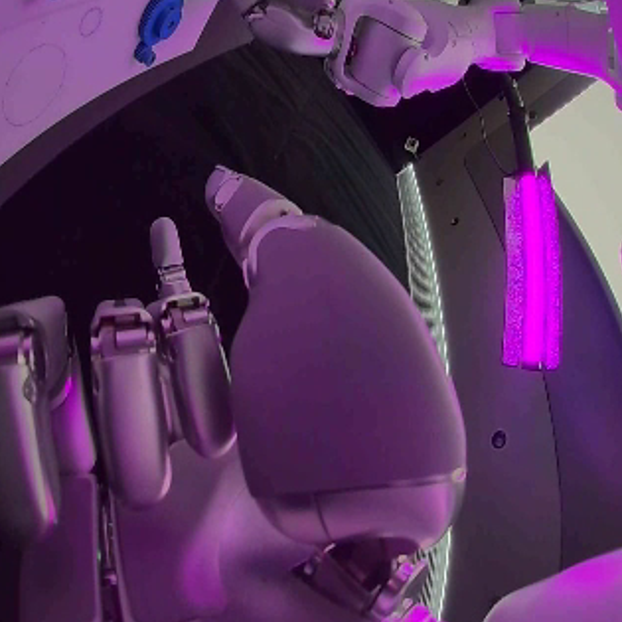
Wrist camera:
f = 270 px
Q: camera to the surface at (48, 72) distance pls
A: 9.9 cm
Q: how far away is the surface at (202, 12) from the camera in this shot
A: 25.8 cm
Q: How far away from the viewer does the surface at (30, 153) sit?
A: 14.2 cm
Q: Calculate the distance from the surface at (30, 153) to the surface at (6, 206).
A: 5.9 cm
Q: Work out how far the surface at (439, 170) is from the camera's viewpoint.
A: 235.9 cm
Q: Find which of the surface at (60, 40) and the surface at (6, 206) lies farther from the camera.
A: The surface at (6, 206)
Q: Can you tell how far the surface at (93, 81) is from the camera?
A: 16.1 cm
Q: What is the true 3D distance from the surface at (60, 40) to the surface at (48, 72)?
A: 2.4 cm
